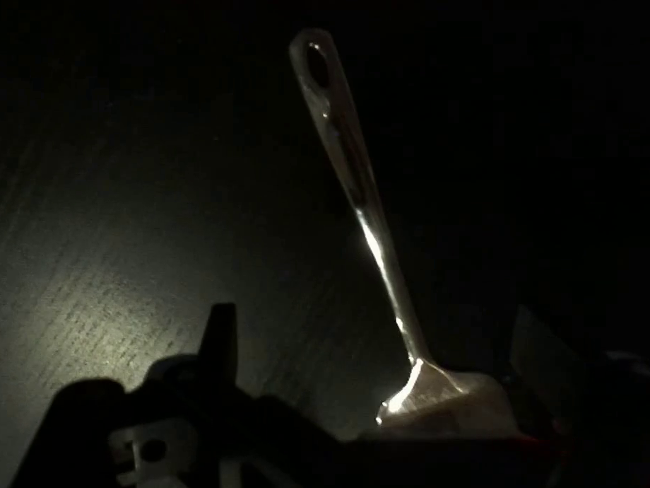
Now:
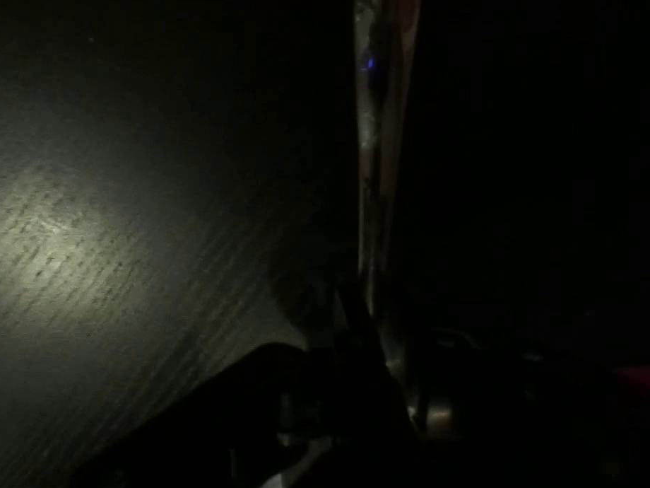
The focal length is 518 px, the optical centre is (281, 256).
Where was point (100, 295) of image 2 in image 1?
hidden
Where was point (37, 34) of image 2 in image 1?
[171, 138]
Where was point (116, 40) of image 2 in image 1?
[235, 136]
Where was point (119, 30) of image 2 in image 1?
[238, 127]
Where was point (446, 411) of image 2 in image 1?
on the gripper
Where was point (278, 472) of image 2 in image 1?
on the gripper
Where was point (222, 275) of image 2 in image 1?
[334, 331]
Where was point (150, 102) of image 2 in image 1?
[265, 182]
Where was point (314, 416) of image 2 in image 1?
on the gripper
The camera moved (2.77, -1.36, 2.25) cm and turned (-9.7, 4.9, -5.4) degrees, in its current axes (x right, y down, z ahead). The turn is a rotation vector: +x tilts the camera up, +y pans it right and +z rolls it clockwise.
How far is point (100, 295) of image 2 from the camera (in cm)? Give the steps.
Match in image 1: hidden, so can't triangulate
Depth ~ 22.7 cm
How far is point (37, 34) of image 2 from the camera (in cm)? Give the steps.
Match in image 1: (171, 138)
Lens distortion: small
With the camera's turn undone = (171, 138) rotated by (9.7, -4.9, 5.4) degrees = (133, 24)
Disparity in x = 133 - 37 = 96 px
Pixels from centre = 133 - 281 = -148 px
Depth = (focal length * move right - pixels from centre * move ahead) / disparity = (518 * 2.77 - (-148) * 2.25) / 96 = (1434.86 - (-333)) / 96 = 1767.86 / 96 = 18.4 cm
